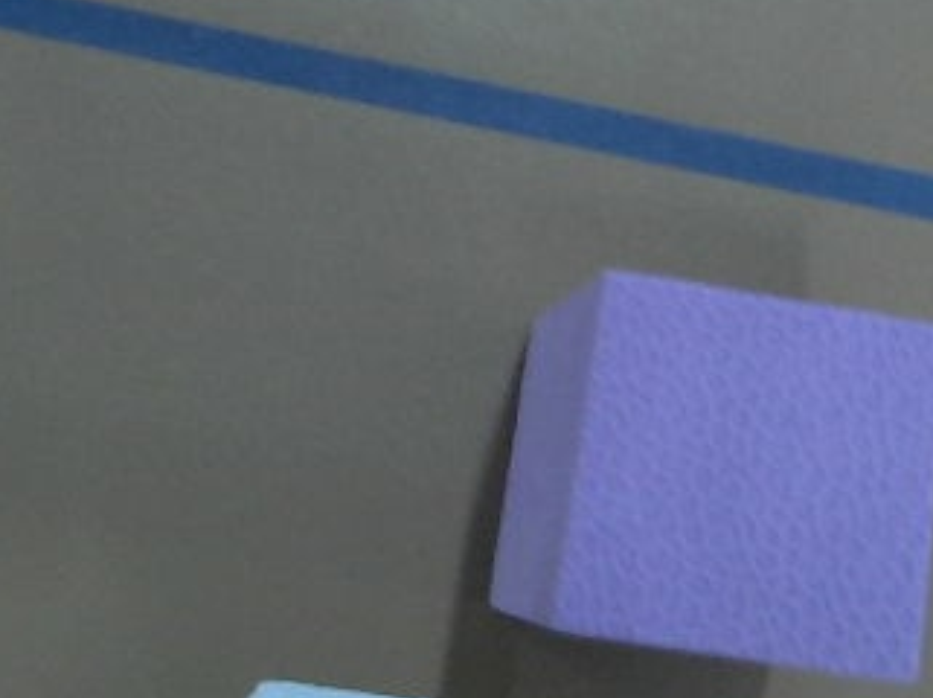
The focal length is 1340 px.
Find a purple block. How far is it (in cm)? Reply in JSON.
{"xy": [728, 452], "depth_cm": 22.3}
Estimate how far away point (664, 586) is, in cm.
21.9
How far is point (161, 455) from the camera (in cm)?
27.6
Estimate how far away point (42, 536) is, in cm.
27.3
